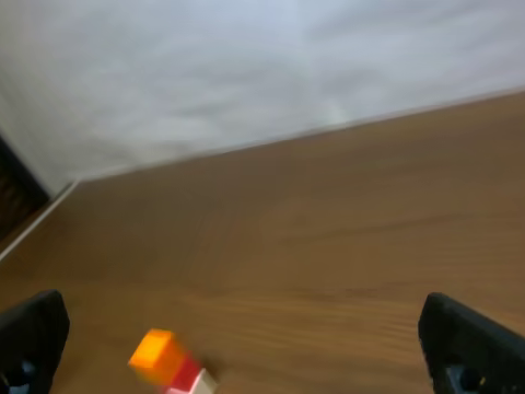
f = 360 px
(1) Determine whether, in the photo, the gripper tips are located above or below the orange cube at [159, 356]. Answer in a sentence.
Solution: The gripper tips appear above the orange cube at [159, 356] in the photo.
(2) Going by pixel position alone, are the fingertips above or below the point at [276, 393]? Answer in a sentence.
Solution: The fingertips appear above the point at [276, 393] in the shot.
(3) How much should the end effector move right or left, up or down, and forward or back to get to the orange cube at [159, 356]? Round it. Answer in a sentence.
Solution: The three-part move needed to put the fingertips on the orange cube at [159, 356] is 6 centimetres to the left, 17 centimetres down and 11 centimetres forward.
